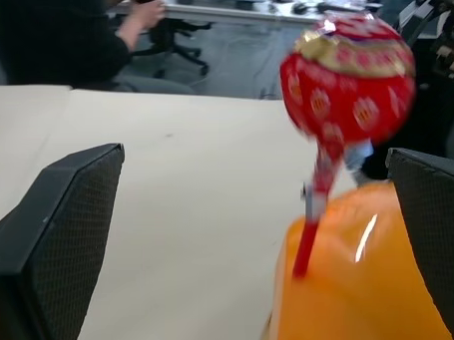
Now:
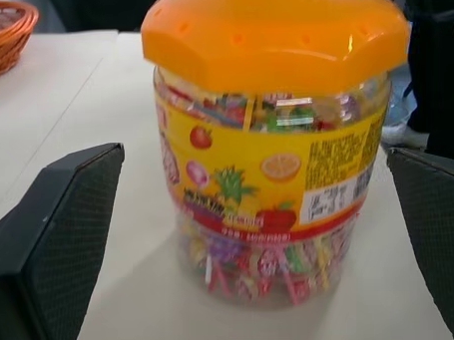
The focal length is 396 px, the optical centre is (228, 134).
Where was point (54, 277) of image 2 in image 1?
on the gripper
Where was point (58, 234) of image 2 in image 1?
on the gripper
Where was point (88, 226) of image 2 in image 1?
on the gripper
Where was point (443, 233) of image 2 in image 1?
on the gripper
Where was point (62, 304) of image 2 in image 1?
on the gripper
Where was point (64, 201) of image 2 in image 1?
on the gripper
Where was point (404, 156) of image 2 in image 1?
on the gripper
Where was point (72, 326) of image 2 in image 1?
on the gripper
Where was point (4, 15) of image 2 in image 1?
out of view
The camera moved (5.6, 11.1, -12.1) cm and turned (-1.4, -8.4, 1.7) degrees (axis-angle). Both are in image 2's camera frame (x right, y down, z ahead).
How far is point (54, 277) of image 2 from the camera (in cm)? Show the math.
Match in image 1: it moves with the camera, so can't triangulate
Depth: about 6.3 cm
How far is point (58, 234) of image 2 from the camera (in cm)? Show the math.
Match in image 1: it moves with the camera, so can't triangulate
Depth: about 6.5 cm
